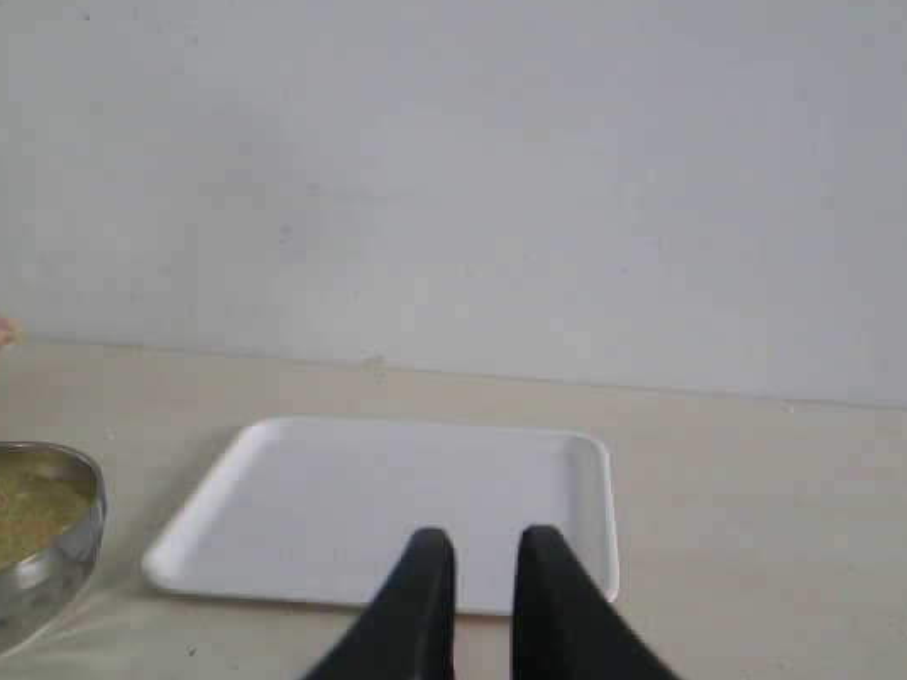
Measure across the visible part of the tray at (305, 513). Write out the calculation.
Actual size ≈ 26.0 cm
Edge pixels: (185, 503), (614, 527)
Size in pixels = √((614 - 185)² + (527 - 503)²) = 430 px
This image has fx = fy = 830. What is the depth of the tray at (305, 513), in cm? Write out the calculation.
Distance = focal length · actual size / size in pixels = 830 · 26.0 / 430 = 50.2 cm
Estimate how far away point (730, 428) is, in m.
0.631
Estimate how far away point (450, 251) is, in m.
0.671
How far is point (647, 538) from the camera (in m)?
0.501
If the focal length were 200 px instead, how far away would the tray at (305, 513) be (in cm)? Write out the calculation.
Distance = focal length · actual size / size in pixels = 200 · 26.0 / 430 = 12.1 cm
